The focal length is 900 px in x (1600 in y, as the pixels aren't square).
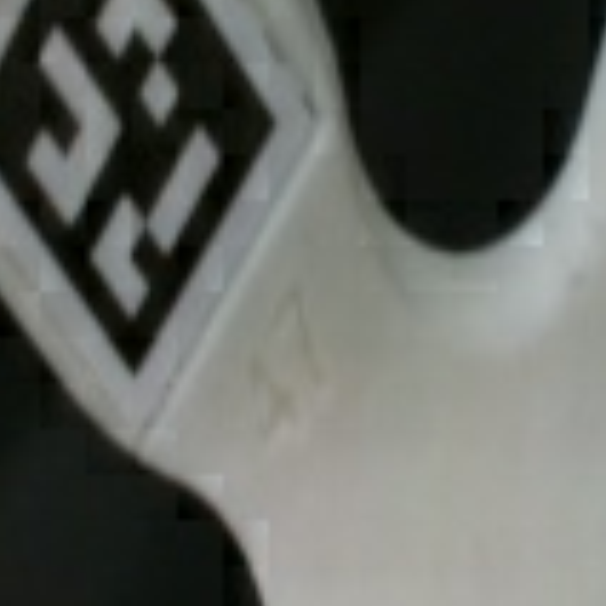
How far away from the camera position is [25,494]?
13.0cm

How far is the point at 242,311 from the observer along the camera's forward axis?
0.270ft

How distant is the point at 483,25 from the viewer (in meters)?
0.134

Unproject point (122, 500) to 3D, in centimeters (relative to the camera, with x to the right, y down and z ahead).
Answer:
(-2.6, 1.6, 12.9)

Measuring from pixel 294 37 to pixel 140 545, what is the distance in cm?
6.5

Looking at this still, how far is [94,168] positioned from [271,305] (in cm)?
1.7

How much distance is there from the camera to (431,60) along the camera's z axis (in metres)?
0.134

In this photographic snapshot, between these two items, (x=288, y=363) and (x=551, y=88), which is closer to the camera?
(x=288, y=363)

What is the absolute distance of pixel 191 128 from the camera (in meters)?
0.079

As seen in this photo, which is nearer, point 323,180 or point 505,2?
point 323,180

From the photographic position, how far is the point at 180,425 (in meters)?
0.085

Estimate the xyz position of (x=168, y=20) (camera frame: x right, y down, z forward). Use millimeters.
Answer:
(-12, -14, 77)

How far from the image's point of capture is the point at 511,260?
0.089 meters

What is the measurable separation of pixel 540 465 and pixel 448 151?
5.2cm

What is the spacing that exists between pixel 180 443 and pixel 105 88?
0.066 feet

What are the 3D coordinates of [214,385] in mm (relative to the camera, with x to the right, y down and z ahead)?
(-8, 4, 84)

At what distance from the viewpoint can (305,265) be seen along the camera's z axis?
0.081m

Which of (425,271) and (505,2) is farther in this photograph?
(505,2)

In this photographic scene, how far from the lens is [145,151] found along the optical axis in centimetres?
7.9
